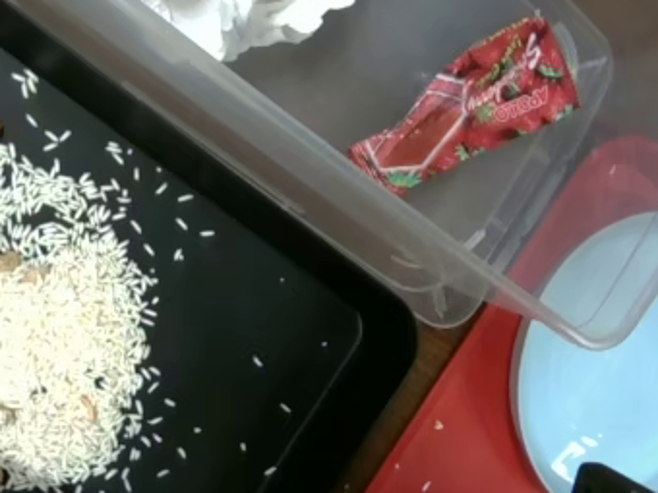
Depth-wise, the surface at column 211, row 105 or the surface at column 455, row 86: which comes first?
The surface at column 211, row 105

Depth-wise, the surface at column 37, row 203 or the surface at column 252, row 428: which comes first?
The surface at column 37, row 203

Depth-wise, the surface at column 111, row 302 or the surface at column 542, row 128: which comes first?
The surface at column 111, row 302

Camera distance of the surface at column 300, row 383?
About 31.7cm

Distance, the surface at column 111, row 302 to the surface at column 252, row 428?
About 9.4cm

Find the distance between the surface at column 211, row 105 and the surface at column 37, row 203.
About 8.9cm

